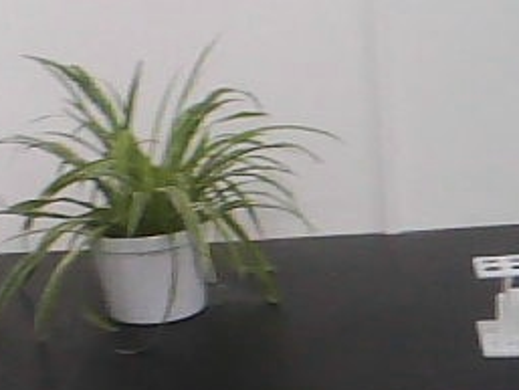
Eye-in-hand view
### is the white pot near 152,273 thinner than 0.07 meters across
(Y/N)
N

